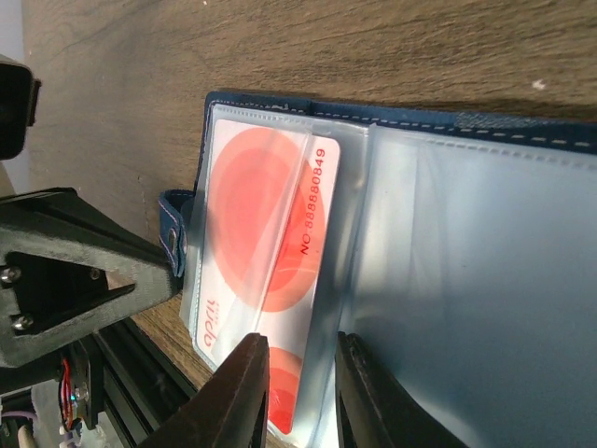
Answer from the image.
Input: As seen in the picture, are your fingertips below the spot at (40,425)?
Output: no
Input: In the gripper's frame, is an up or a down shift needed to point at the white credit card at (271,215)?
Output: up
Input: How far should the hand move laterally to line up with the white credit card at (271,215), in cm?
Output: left by 0.9 centimeters
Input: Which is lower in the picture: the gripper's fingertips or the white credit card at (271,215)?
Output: the gripper's fingertips
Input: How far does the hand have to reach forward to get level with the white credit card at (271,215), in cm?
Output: 2.2 centimeters
